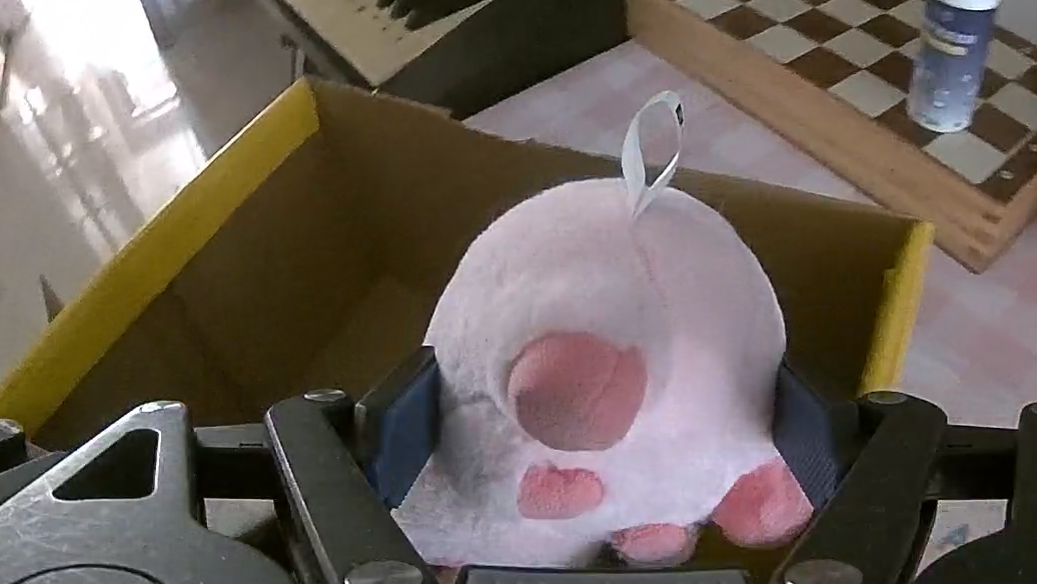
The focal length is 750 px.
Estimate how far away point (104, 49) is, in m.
2.261
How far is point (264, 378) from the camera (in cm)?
29.1
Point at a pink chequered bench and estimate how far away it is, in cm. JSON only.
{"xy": [1011, 311], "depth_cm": 30.9}
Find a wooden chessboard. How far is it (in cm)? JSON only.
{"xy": [841, 60], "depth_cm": 38.7}
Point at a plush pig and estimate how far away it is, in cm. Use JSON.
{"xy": [611, 311], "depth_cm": 10.8}
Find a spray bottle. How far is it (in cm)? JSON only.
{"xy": [961, 20], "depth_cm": 29.5}
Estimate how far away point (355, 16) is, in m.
0.543
